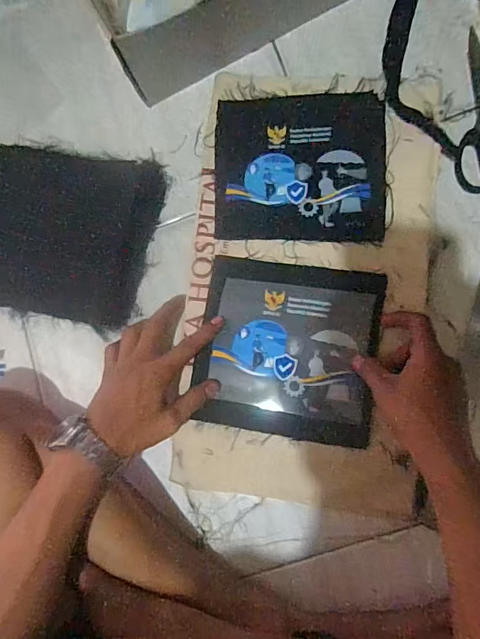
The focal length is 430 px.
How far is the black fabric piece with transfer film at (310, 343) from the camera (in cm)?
43.4
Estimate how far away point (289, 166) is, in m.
0.464
